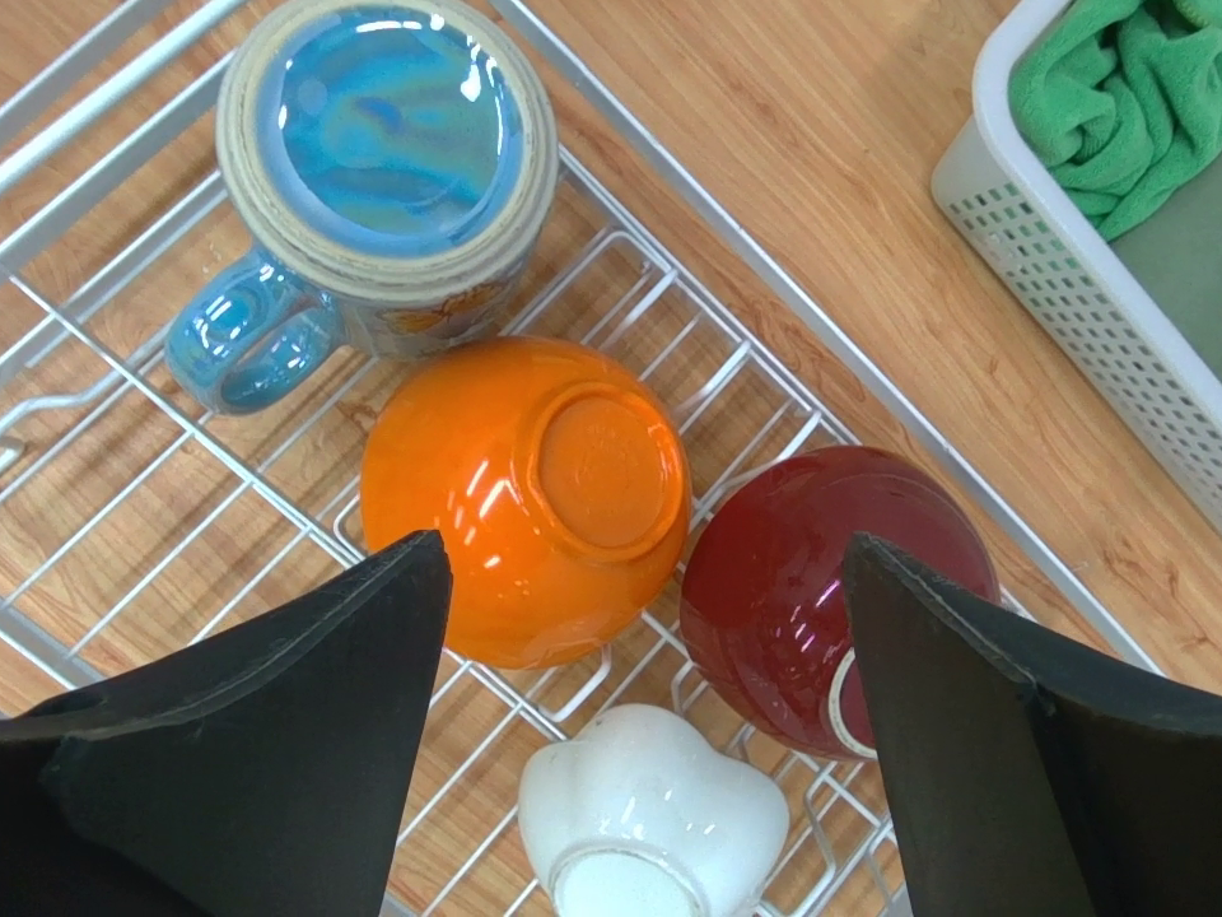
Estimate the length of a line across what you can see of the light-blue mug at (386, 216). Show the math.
Physical size ≈ 7.5 cm
Edges: (225, 184), (533, 246)
Size in pixels = sqrt((533 - 225)^2 + (246 - 184)^2) = 314 px
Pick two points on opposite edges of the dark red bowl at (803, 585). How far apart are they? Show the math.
Physical size ≈ 10.5 cm
Edges: (734, 708), (926, 474)
Size in pixels = sqrt((926 - 734)^2 + (708 - 474)^2) = 303 px
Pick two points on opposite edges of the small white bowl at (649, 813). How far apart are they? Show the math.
Physical size ≈ 9.5 cm
Edges: (517, 810), (788, 810)
Size in pixels = 788 - 517 = 271 px
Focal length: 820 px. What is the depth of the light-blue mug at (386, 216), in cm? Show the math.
Distance from the camera = focal length * physical size / size in pixels = 820 * 7.5 / 314 = 19.6 cm
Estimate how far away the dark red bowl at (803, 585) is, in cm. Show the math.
Distance from the camera = focal length * physical size / size in pixels = 820 * 10.5 / 303 = 28.4 cm
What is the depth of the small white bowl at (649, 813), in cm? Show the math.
Distance from the camera = focal length * physical size / size in pixels = 820 * 9.5 / 271 = 28.7 cm
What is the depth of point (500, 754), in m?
0.36
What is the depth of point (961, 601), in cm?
10.5
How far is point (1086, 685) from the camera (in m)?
0.08
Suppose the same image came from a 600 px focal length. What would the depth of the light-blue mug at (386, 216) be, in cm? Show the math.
Distance from the camera = focal length * physical size / size in pixels = 600 * 7.5 / 314 = 14.3 cm
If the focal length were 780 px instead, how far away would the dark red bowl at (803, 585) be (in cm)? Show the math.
Distance from the camera = focal length * physical size / size in pixels = 780 * 10.5 / 303 = 27.0 cm
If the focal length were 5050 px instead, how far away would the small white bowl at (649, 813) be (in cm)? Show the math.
Distance from the camera = focal length * physical size / size in pixels = 5050 * 9.5 / 271 = 177.0 cm
